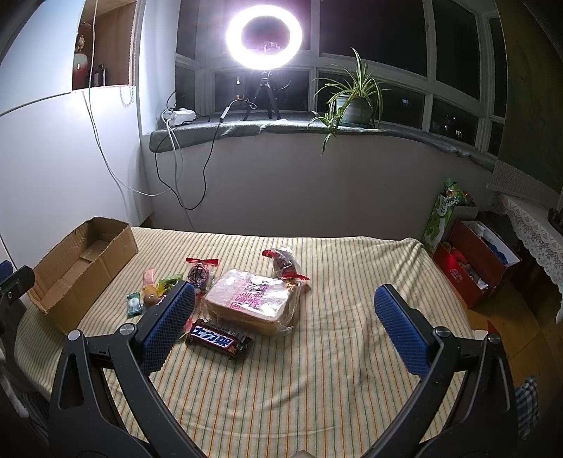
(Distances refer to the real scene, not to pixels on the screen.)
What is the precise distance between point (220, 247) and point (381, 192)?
2.027 feet

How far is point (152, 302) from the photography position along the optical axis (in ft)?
0.891

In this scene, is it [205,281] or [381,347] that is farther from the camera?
[205,281]

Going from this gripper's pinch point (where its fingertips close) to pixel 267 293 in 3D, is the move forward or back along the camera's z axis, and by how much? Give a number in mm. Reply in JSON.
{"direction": "forward", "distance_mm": 144}

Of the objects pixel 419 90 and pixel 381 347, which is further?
pixel 419 90

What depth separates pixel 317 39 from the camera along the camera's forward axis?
40.11 inches

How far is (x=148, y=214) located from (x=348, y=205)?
79.3 cm

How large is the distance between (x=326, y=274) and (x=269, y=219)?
48.3 centimetres

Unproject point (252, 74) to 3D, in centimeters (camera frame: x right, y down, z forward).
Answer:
(-20.5, -100.0, 121.2)

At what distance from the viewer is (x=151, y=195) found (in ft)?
2.505

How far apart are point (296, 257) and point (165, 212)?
65.8 centimetres

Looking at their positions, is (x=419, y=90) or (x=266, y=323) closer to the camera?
(x=266, y=323)

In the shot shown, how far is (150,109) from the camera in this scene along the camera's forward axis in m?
0.660

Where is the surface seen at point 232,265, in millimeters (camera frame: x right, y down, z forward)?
(-89, 74, 371)

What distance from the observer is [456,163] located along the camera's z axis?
0.665 m

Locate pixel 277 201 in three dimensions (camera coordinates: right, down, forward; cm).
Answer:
(-1.9, -7.6, 77.2)

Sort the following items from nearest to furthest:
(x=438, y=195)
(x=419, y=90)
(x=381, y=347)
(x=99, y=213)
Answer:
1. (x=381, y=347)
2. (x=99, y=213)
3. (x=438, y=195)
4. (x=419, y=90)

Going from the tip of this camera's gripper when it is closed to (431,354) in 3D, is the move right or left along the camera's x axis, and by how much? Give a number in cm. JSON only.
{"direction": "right", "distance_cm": 5.2}

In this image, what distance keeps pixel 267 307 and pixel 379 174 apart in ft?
2.137

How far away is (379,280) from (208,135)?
2.130 feet

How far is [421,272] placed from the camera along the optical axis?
0.333m

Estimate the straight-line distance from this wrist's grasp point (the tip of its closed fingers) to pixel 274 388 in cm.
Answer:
15.8

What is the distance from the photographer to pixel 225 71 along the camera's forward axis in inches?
45.86

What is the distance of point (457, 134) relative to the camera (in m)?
1.267

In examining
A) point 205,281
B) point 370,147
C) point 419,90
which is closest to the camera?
point 205,281

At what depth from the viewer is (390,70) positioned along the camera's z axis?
108.6 cm

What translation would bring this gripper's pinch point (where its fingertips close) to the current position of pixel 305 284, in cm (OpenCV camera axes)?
(3.5, 6.2, 20.6)
